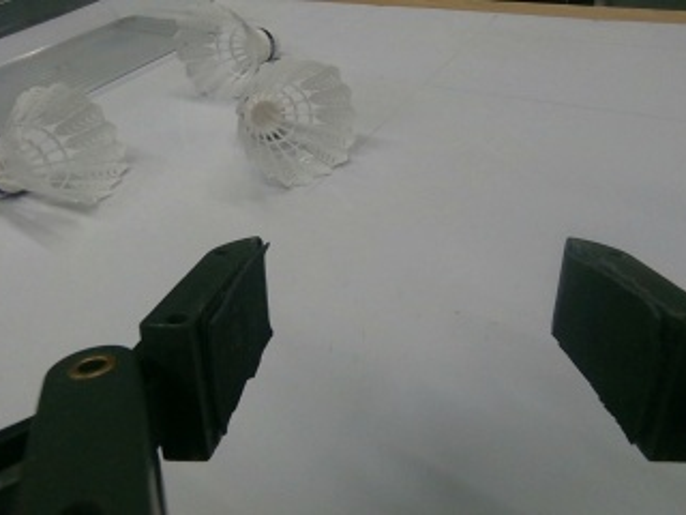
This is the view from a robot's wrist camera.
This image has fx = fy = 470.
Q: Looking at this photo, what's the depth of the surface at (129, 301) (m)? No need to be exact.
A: 0.20 metres
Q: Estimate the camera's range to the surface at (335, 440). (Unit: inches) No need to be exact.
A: 6 inches
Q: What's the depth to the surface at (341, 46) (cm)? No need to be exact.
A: 39 centimetres
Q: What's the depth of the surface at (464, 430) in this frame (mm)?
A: 139 millimetres
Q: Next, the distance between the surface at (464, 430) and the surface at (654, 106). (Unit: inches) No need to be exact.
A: 9 inches
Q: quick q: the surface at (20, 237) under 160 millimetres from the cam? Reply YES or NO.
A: NO
